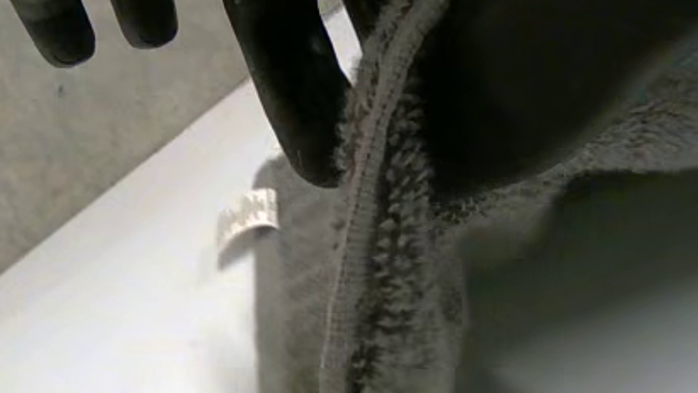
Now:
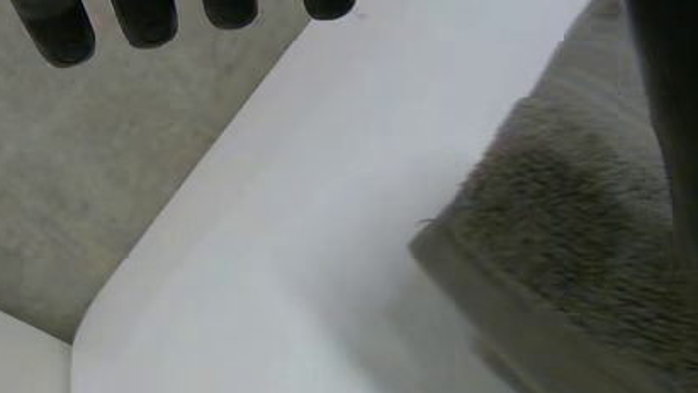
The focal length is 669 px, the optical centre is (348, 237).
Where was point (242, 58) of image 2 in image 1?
[69, 186]
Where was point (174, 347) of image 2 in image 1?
out of view
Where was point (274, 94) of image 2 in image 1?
[86, 224]
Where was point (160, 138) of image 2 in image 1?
out of view
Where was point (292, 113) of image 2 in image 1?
[90, 247]
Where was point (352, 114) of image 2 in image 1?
[124, 265]
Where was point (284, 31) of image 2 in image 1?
[114, 169]
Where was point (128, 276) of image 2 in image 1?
out of view
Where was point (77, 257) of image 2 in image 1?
out of view
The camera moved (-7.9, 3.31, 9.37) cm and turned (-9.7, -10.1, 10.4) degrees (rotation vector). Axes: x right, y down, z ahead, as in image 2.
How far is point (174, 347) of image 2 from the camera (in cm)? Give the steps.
In image 1: out of view, so can't triangulate
Depth ≈ 41.6 cm
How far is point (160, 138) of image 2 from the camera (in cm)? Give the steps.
In image 1: out of view, so can't triangulate
Depth ≈ 58.6 cm
